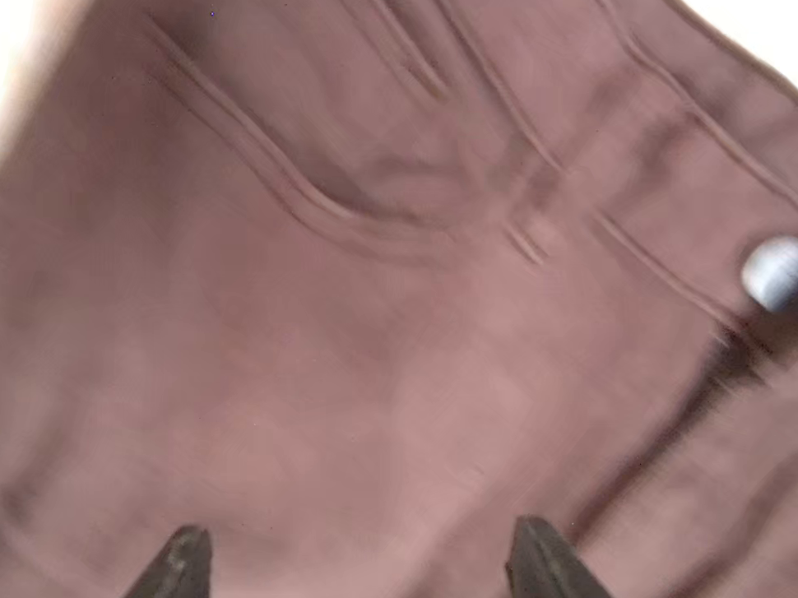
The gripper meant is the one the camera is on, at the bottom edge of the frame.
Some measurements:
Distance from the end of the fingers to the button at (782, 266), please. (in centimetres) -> Something like 13.9 cm.
